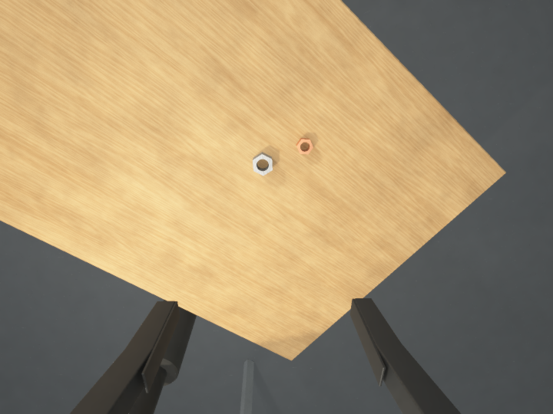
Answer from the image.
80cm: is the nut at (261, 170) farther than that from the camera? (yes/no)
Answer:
No.
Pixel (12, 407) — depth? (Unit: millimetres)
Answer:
1682mm.
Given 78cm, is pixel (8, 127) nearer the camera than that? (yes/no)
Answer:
Yes.
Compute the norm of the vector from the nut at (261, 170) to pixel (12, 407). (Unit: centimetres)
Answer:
255cm.
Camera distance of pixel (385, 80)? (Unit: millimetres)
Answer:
319mm.
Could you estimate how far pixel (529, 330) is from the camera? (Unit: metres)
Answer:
1.54m.
